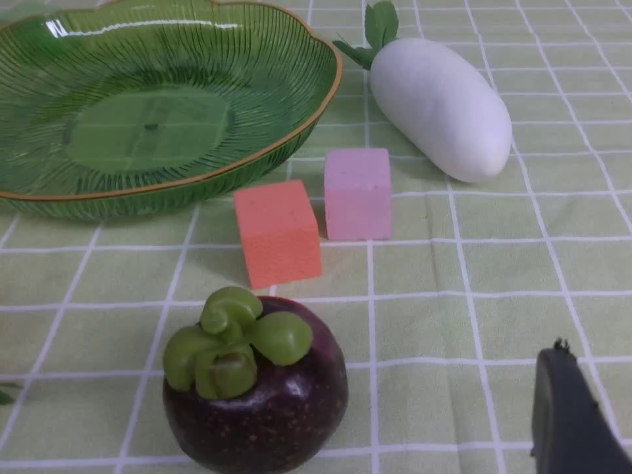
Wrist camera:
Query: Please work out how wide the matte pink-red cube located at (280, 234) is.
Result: about 3.5 cm
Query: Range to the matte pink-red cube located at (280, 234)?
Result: about 27.3 cm
